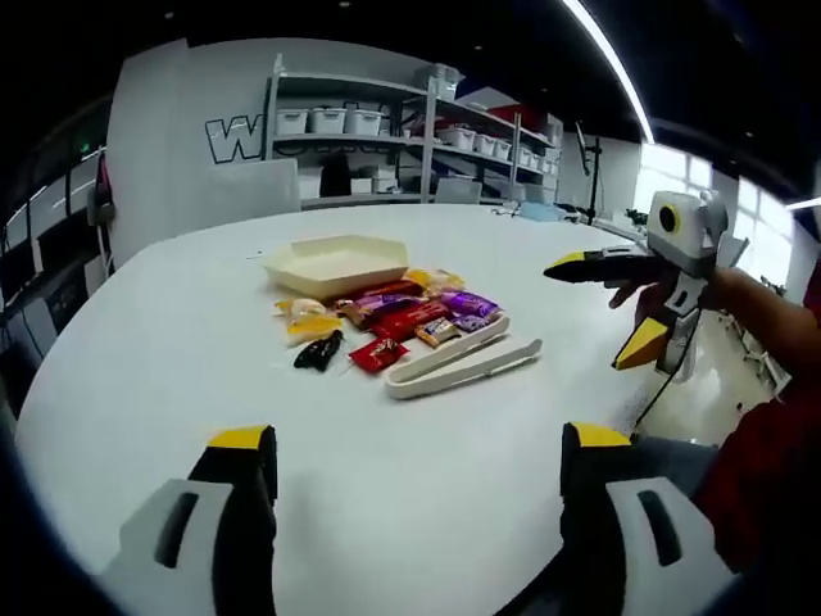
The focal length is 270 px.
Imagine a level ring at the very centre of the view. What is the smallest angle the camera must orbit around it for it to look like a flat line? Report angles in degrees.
28 degrees
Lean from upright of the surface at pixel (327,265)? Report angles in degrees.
87 degrees
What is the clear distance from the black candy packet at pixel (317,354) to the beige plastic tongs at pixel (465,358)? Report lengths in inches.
2.0 inches
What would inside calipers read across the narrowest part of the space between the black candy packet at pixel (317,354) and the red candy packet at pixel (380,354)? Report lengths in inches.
0.6 inches
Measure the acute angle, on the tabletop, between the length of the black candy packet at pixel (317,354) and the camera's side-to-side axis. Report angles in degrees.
60 degrees
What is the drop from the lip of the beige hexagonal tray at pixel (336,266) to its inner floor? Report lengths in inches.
1.2 inches
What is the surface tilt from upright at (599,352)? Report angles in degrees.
90 degrees
